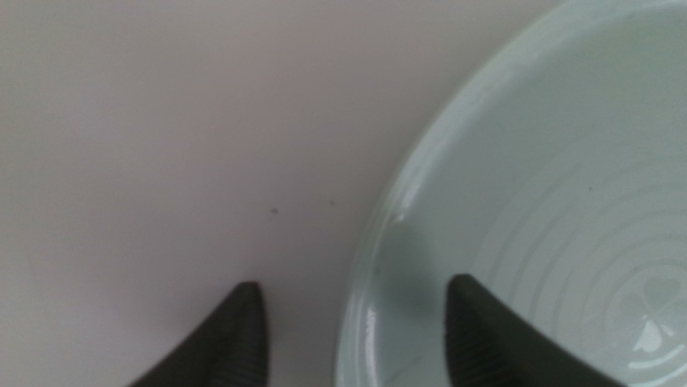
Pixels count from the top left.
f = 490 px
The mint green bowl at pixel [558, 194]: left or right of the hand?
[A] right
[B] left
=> [A]
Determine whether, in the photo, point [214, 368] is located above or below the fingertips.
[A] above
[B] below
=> [B]
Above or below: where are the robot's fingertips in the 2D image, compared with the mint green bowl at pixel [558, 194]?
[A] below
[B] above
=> [A]
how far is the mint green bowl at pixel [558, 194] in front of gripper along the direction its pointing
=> 0.7 inches
